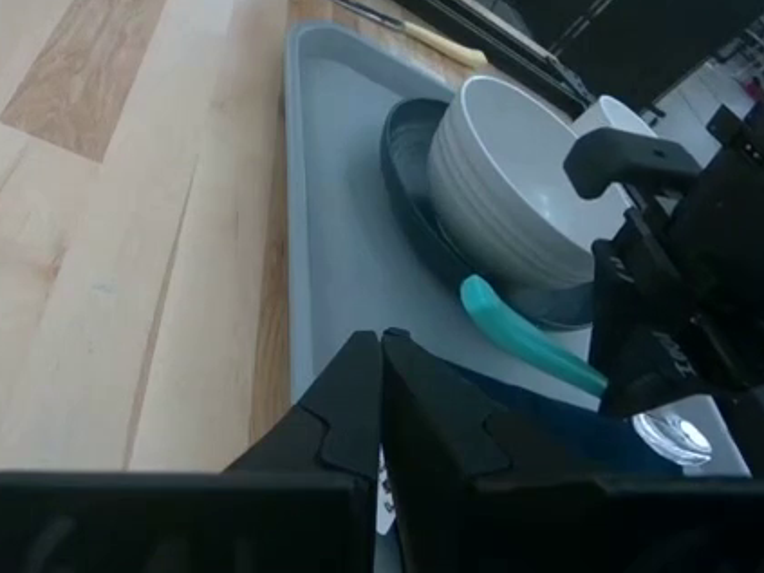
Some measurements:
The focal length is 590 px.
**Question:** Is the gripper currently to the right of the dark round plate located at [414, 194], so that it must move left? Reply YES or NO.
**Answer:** NO

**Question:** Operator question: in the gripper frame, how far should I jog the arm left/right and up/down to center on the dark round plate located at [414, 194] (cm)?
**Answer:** 4.8cm to the right; 4.3cm down

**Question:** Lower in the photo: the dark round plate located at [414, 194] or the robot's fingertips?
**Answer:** the robot's fingertips

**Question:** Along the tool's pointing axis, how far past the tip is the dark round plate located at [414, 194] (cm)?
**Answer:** 26.7cm

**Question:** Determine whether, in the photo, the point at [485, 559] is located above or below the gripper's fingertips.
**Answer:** below

